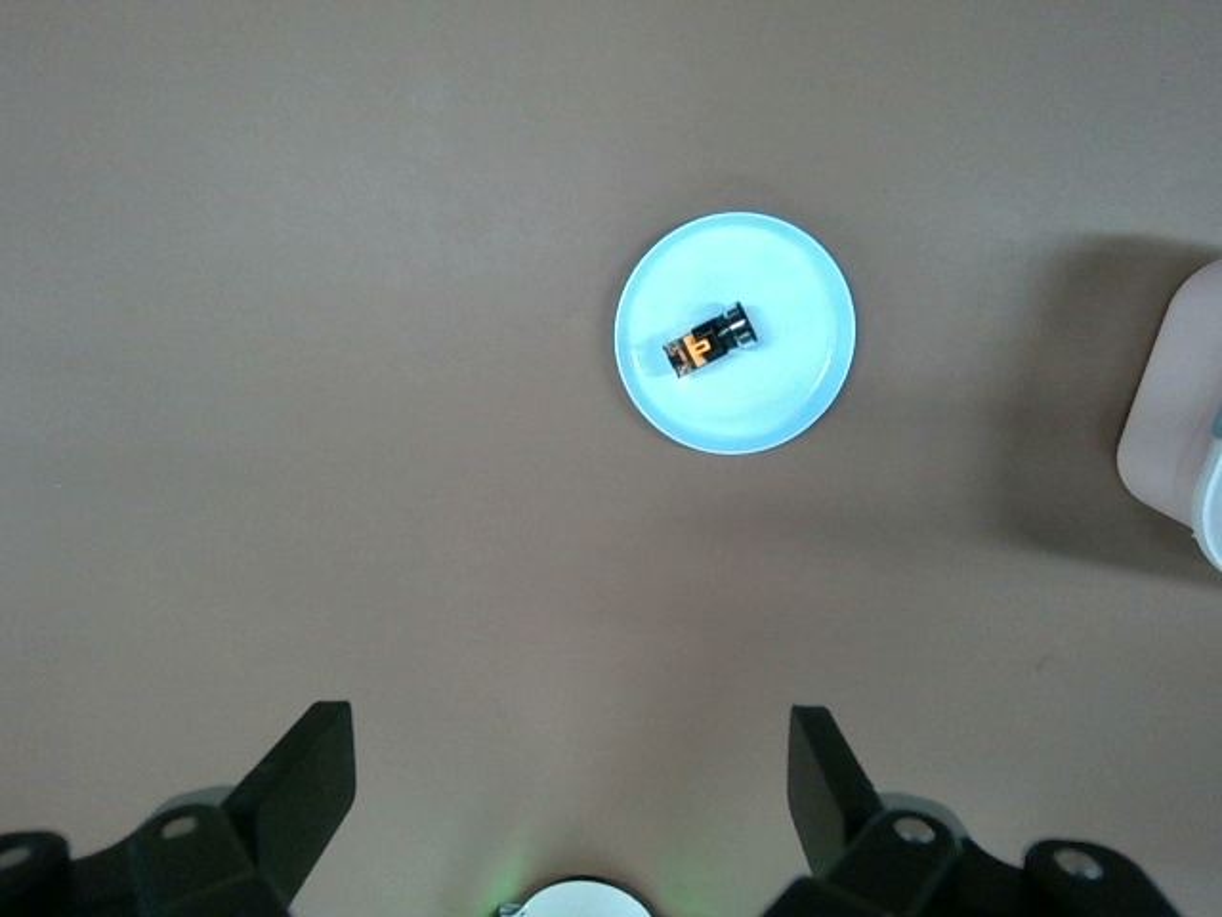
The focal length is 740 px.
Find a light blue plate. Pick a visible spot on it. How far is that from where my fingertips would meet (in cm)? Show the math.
Where the fingertips would meet: at (570, 746), depth ≈ 16.4 cm
Light blue plate: at (753, 400), depth ≈ 60.0 cm
Forward = object depth − fingertip depth = 60.0 − 16.4 = 43.6 cm
Right of the fingertips ≈ 12.1 cm
Down from the fingertips ≈ -11.6 cm
Total distance = √(forward² + right² + down²) = √(43.6² + 12.1² + (-11.6)²) = 46.7 cm
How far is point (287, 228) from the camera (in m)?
0.598
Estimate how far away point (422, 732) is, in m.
0.694
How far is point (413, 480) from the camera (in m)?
0.639
